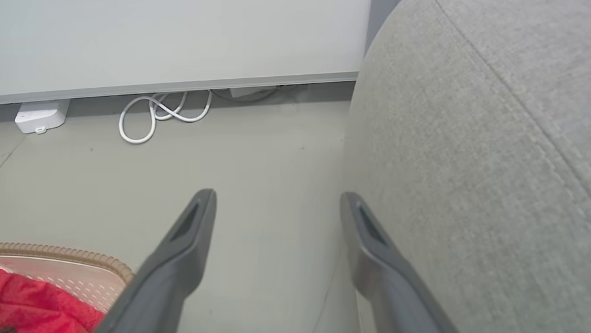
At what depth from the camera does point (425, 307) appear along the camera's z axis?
66mm

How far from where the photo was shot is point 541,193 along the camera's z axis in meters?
0.109

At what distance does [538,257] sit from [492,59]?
0.325 ft

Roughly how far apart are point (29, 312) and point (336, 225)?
0.390 m

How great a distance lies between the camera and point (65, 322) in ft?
0.999

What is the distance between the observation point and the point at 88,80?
0.613m

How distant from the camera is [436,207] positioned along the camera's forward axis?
149 millimetres

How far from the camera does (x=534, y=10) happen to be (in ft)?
0.544

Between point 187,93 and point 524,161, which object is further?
point 187,93

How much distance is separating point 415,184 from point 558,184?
0.223 feet

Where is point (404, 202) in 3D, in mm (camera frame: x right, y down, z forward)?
(60, 20, 178)

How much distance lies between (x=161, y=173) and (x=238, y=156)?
144 mm

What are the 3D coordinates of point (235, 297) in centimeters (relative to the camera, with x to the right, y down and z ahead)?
(-8.1, 17.7, 41.1)

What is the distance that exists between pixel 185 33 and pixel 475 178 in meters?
0.558

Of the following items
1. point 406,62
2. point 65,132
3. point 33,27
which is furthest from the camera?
point 65,132

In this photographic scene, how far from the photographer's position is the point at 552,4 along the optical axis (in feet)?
0.538

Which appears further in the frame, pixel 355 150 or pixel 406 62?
pixel 355 150

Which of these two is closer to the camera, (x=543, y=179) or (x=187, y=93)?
(x=543, y=179)

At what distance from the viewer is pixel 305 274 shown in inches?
17.06

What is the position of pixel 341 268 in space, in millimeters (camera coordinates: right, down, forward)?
(64, 143, 438)

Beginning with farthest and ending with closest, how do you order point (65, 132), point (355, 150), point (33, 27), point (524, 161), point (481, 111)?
point (65, 132) → point (33, 27) → point (355, 150) → point (481, 111) → point (524, 161)

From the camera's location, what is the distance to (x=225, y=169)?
1.878 feet

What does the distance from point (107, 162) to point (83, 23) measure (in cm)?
24.7
